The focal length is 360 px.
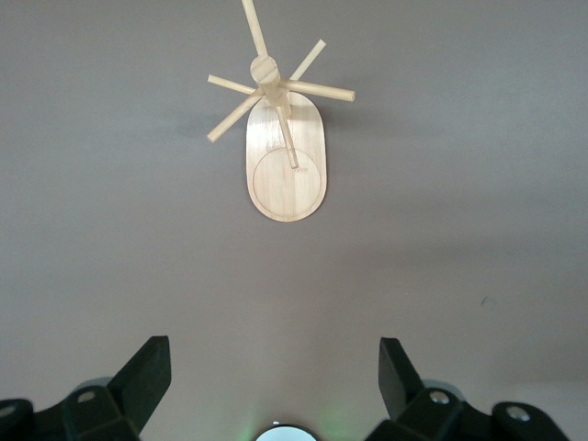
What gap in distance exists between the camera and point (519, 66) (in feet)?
1.912

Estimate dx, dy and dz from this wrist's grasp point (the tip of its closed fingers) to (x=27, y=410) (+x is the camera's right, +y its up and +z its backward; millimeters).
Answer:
(-64, 11, 67)

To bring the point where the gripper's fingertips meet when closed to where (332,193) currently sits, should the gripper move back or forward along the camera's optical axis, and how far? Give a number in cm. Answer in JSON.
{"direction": "forward", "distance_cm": 46.4}

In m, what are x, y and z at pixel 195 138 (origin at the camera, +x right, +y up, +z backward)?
(-0.177, 0.150, -0.617)

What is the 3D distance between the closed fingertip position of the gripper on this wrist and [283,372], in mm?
574

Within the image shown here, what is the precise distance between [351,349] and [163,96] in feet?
1.869

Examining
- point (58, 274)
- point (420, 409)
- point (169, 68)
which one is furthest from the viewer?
point (58, 274)

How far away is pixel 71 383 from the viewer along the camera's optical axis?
70.8cm

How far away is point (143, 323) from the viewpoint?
0.681 meters

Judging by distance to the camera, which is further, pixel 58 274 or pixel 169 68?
pixel 58 274

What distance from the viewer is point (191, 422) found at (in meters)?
0.717

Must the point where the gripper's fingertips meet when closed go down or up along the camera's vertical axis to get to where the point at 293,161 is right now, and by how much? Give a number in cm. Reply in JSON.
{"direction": "up", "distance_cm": 16.8}

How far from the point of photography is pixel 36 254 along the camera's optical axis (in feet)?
2.170

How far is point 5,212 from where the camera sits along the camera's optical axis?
64.8 centimetres

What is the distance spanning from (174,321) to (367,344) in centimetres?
37.1

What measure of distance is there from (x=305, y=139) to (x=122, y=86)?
32.6 cm

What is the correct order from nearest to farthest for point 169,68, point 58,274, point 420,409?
point 420,409 < point 169,68 < point 58,274

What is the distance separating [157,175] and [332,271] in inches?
14.05

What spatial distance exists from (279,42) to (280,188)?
241 millimetres

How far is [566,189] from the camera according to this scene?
0.616 meters

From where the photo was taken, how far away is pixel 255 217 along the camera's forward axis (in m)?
0.639

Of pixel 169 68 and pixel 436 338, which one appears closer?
pixel 169 68

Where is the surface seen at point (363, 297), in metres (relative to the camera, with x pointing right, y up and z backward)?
(0.123, -0.135, -0.661)

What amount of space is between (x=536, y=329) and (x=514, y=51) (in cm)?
49.7

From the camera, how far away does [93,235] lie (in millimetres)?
652

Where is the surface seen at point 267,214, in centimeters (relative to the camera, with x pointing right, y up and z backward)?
(-5.1, 1.7, -62.7)
